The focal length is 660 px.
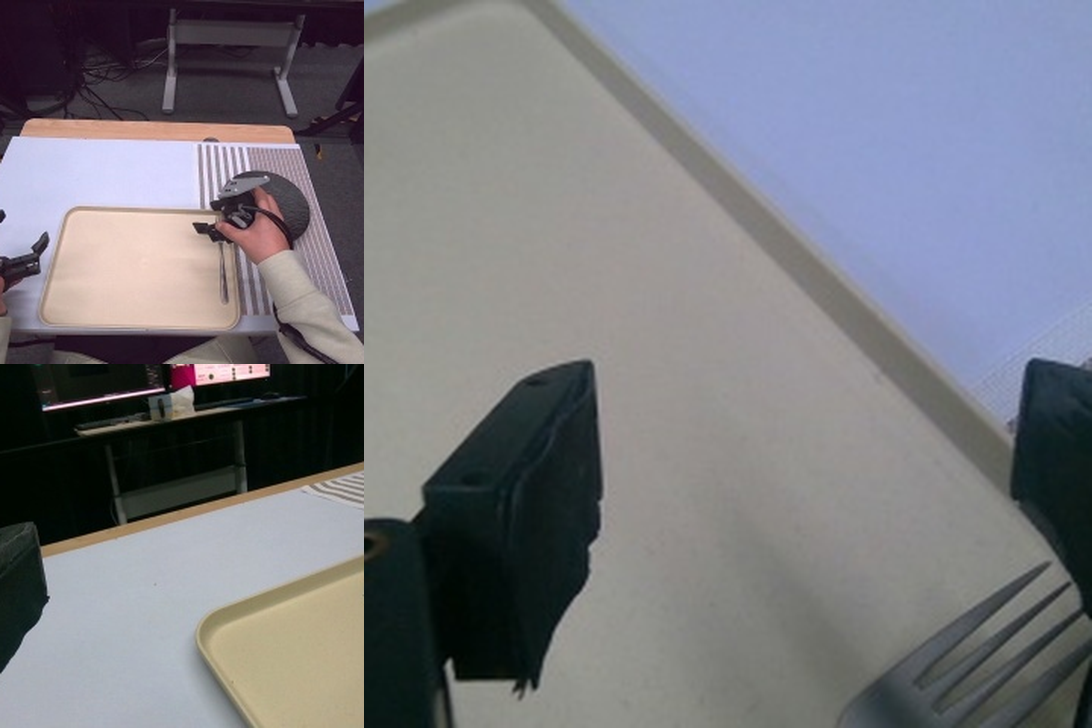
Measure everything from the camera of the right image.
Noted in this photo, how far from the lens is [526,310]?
216 millimetres

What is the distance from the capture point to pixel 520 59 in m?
0.293

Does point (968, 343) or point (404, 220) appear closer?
point (968, 343)

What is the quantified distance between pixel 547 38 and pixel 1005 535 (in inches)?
10.99

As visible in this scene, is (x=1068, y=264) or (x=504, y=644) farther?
(x=1068, y=264)

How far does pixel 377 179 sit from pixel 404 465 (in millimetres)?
128

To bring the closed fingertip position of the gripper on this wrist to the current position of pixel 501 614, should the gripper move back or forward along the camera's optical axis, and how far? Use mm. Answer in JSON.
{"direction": "back", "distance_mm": 42}

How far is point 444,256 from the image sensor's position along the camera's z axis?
0.762ft

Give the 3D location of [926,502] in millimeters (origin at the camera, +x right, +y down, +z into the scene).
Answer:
(52, 36, 170)

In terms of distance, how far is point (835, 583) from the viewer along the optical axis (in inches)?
6.36

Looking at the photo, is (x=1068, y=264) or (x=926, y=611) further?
(x=1068, y=264)

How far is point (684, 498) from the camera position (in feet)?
0.581

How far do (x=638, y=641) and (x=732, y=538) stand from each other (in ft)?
0.110

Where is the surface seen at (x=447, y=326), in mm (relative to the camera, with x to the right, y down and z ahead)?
(-91, -12, 216)

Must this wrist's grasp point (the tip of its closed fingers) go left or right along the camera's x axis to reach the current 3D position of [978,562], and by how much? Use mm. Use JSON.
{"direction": "right", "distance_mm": 50}

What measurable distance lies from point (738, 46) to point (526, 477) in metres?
0.263

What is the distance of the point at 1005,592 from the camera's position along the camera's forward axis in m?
0.156

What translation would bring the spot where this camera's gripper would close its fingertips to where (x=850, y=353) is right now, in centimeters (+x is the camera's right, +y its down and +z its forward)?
(2.4, -1.2, 8.4)

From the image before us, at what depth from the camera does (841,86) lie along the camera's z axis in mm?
265

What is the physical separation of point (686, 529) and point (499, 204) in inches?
5.66

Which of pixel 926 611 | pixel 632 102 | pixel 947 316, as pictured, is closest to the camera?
pixel 926 611

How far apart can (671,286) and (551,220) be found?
56mm

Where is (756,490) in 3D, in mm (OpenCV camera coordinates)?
(8, 34, 176)

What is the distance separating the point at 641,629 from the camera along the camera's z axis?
16.0 centimetres

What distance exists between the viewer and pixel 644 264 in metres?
0.221

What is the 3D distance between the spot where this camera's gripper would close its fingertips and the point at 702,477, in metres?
0.074

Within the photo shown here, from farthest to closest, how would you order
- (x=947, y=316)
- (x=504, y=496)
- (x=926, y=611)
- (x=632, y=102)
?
(x=632, y=102), (x=947, y=316), (x=926, y=611), (x=504, y=496)
